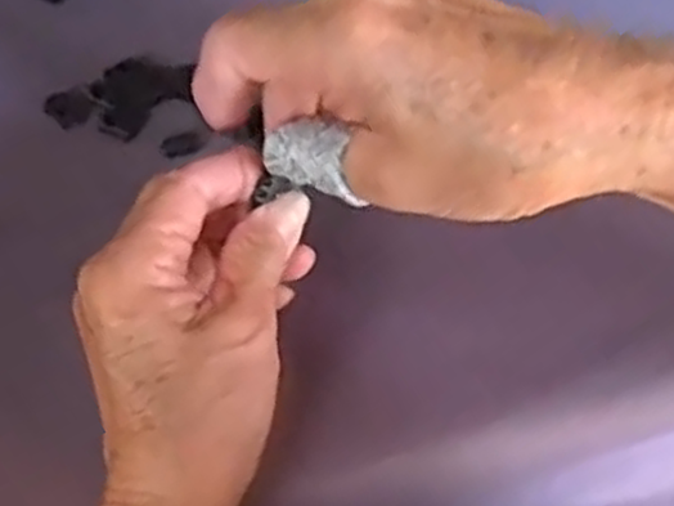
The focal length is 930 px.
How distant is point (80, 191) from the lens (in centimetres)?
37.6

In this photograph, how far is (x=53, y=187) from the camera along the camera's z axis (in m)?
0.375

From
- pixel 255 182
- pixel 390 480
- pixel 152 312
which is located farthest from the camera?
pixel 390 480

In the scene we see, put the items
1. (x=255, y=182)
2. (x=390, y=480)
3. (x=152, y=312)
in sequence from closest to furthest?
(x=152, y=312)
(x=255, y=182)
(x=390, y=480)

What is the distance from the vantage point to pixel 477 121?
25.3 cm

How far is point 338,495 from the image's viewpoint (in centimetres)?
35.7

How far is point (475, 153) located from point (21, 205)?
198 millimetres

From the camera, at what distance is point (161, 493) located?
0.274 meters

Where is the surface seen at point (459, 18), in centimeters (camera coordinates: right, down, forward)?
(3.3, -6.3, 26.0)

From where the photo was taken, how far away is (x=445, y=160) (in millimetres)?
260

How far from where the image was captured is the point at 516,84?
0.250 m

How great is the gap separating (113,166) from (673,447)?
261 millimetres

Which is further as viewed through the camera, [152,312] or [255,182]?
[255,182]

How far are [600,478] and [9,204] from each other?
0.877 ft

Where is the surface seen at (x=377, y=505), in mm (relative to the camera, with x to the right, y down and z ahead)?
(16, 100, 362)

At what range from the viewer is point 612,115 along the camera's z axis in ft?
0.811

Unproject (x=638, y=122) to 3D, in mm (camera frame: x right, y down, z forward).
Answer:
(78, -33, 247)

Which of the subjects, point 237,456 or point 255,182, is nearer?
point 237,456

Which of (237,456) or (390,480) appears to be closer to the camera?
(237,456)

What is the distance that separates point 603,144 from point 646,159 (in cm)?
1.2

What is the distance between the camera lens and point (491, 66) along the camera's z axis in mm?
252

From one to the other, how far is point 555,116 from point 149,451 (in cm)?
15.0

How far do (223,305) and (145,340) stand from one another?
0.090 ft
